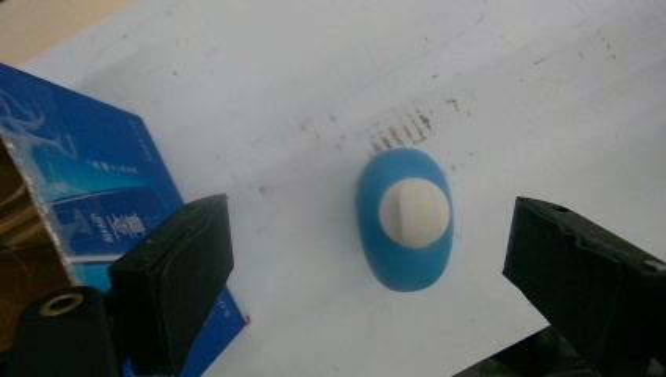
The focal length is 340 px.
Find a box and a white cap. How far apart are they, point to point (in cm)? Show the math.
Box: pixel (88, 193), depth ≈ 22.9 cm
White cap: pixel (415, 209), depth ≈ 15.0 cm
Offset across the image ≈ 20.2 cm
Depth offset = 22.9 − 15.0 = 7.9 cm
Distance = √(offset across the image² + depth offset²) = √(20.2² + 7.9²) = 21.7 cm
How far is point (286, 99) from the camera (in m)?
0.36
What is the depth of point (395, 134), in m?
0.35
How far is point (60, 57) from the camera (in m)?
0.37
